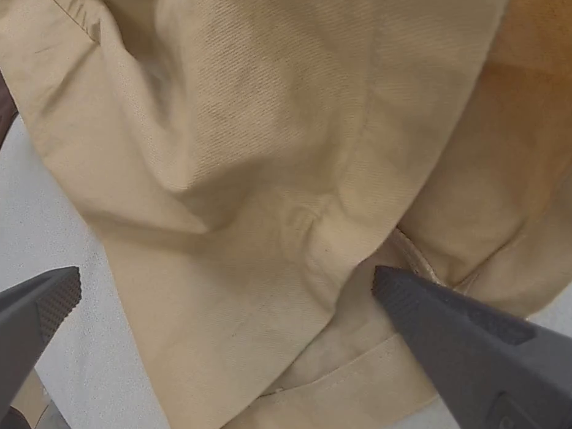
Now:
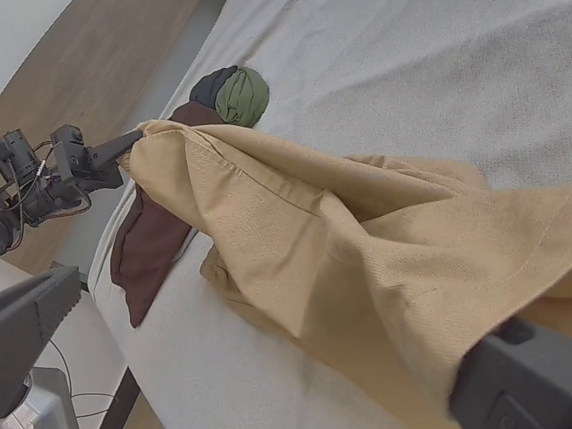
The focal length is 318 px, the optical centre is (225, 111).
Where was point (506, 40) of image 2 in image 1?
out of view
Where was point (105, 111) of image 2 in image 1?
out of view
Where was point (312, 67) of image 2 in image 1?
out of view
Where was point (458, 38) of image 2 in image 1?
out of view
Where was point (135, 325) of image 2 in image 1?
out of view
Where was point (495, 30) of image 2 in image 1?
out of view
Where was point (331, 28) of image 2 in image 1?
out of view
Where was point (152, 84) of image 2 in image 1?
out of view
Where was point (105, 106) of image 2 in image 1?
out of view
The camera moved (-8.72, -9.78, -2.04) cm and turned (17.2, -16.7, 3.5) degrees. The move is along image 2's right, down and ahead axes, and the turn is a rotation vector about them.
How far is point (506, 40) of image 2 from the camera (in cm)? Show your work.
Same point in image 1: out of view, so can't triangulate
Depth ≈ 21.7 cm
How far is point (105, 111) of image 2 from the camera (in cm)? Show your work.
Same point in image 1: out of view, so can't triangulate
Depth ≈ 100.5 cm
